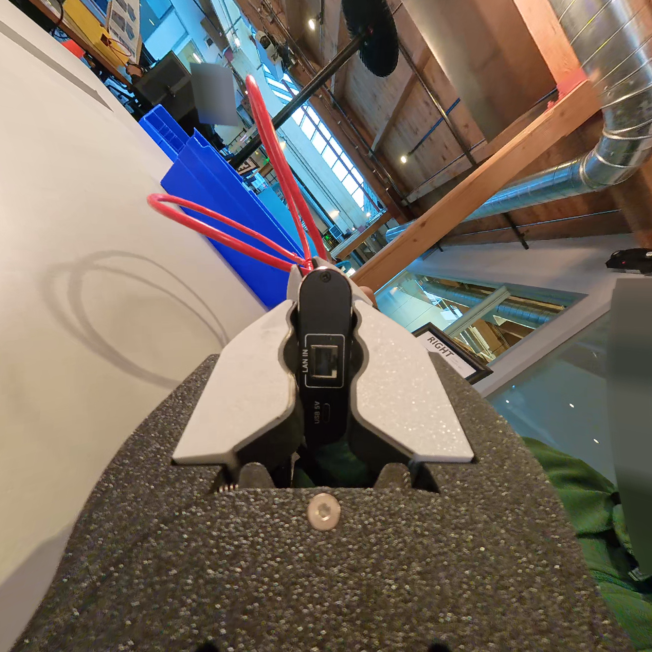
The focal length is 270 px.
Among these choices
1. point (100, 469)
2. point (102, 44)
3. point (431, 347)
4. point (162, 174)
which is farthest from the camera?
point (102, 44)

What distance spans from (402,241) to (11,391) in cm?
189.7

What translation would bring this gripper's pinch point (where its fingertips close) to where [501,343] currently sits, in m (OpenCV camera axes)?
(3.127, 0.315, 4.722)

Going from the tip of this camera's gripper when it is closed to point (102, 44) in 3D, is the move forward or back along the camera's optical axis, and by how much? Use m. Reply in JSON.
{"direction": "forward", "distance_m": 1.559}

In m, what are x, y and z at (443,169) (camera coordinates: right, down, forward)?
(1.750, -2.330, 4.068)

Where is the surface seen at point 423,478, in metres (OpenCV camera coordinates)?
(0.022, 0.035, 0.062)

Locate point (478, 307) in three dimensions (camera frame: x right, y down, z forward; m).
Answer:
(1.722, -0.205, 3.093)

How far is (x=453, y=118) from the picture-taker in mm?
3498

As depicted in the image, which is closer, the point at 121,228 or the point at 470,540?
the point at 470,540

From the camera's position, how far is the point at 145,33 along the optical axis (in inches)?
188.95

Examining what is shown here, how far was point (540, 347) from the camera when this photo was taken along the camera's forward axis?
206.0cm

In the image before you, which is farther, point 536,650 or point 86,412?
point 86,412

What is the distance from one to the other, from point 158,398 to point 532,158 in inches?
91.48

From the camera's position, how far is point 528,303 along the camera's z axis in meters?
3.686

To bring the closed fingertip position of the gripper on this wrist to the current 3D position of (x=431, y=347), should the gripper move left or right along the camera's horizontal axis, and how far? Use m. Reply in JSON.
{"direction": "right", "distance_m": 0.304}

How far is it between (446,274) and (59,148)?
4.835 metres

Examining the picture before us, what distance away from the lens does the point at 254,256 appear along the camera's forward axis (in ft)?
0.578

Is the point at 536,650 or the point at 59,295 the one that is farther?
the point at 59,295

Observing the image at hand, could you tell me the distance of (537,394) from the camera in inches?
74.83

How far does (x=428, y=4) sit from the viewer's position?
1.713 meters

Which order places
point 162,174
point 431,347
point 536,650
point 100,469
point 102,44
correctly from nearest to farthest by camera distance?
point 536,650 < point 100,469 < point 162,174 < point 431,347 < point 102,44

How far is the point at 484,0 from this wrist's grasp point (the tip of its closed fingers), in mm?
2744

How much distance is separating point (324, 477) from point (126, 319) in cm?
28.5

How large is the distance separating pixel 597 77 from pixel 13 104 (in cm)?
224.8

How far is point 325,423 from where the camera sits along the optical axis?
0.120 metres

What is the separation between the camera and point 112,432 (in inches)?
5.00

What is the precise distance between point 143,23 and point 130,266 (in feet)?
24.928
